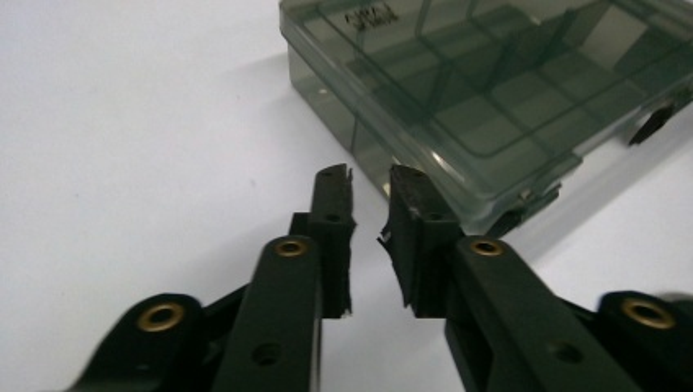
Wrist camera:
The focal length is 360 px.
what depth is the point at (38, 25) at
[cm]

Roughly 20.9 cm.

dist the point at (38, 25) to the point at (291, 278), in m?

0.252 m

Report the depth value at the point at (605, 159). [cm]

Close to 19.5 cm.

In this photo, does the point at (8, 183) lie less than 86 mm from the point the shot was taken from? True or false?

False.

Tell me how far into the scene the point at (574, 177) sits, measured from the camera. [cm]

Looks like 18.6 cm.

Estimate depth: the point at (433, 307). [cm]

Somewhere near 8.4 cm.

